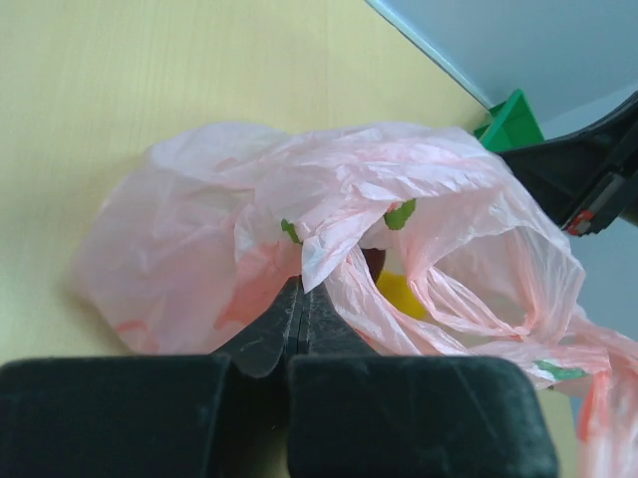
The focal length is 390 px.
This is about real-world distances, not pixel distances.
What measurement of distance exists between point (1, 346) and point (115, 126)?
153 millimetres

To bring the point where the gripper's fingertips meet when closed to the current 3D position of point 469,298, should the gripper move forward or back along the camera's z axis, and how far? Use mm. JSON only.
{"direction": "forward", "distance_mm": 46}

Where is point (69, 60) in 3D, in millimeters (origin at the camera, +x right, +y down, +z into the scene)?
(-170, -125, 260)

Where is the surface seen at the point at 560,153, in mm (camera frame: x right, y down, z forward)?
(177, -67, 286)

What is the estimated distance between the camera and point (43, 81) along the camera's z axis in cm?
24.7

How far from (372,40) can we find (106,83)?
0.39 meters

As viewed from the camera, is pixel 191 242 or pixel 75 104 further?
pixel 75 104

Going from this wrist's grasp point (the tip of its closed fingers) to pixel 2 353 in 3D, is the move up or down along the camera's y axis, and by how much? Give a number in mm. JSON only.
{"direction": "down", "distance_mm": 40}

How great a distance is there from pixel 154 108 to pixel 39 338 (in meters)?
0.18

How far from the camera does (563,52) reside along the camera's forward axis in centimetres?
69.3

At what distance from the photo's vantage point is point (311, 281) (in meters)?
0.12

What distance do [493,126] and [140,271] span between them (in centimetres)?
57.0

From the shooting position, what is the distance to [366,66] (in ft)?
1.68

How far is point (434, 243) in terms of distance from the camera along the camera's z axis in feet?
0.61

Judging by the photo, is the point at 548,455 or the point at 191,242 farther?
the point at 191,242

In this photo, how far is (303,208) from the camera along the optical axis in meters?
0.14

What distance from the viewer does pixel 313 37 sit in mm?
450

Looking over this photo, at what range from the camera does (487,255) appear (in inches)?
7.87

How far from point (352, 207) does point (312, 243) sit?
0.02 metres

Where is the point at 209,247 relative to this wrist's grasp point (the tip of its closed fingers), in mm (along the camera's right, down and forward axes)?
(-54, -15, 61)

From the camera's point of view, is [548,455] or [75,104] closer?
[548,455]

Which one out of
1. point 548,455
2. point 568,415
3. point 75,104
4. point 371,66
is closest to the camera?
point 548,455

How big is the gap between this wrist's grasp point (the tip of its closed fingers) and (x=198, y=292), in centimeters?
9.2

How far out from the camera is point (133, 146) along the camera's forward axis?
10.83 inches

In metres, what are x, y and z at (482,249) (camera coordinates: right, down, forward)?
(0.083, 0.002, 0.200)

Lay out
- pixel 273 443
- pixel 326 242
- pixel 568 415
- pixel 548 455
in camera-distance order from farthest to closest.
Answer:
pixel 568 415 > pixel 326 242 > pixel 273 443 > pixel 548 455

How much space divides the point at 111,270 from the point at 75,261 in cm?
2.3
